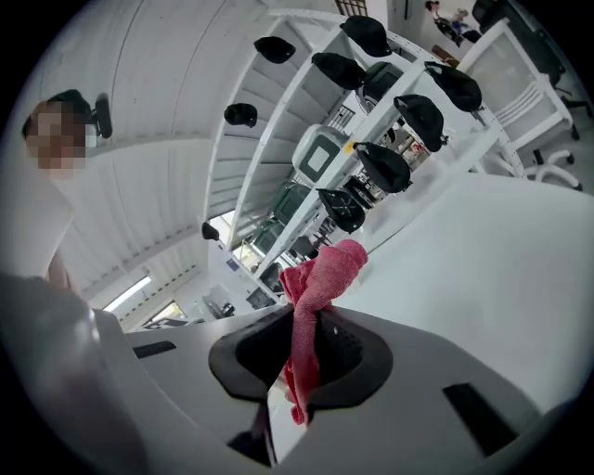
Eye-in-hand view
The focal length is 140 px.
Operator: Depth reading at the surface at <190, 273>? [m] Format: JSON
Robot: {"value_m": 3.55}
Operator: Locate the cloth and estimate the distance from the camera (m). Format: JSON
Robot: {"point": [319, 274], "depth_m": 0.10}
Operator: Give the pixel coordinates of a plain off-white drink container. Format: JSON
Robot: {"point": null}
